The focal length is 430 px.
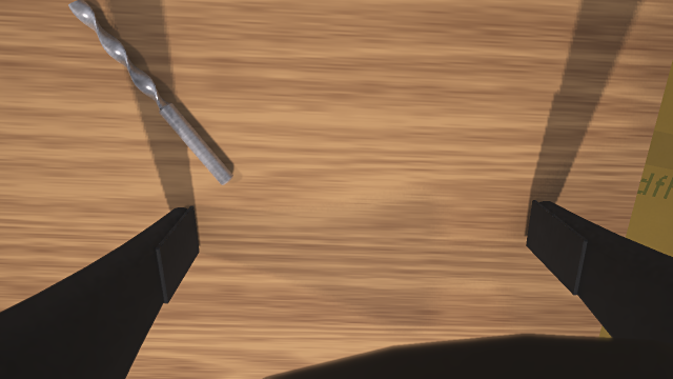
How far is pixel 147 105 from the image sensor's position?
0.122m

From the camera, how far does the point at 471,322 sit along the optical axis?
0.146 metres

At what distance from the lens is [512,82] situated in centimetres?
12.2

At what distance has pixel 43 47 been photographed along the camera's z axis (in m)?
0.116

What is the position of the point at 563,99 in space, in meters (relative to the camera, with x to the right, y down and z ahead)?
(0.065, -0.026, 0.124)

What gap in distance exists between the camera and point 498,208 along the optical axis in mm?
134

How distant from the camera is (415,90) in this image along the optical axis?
0.122 meters

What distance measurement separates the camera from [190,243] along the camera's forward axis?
126mm

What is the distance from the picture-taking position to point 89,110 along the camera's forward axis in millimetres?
122

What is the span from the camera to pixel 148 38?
116mm

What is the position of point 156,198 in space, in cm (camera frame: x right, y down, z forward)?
(-5.4, 0.3, 13.0)

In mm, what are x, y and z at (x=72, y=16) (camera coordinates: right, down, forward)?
(-70, -46, 114)
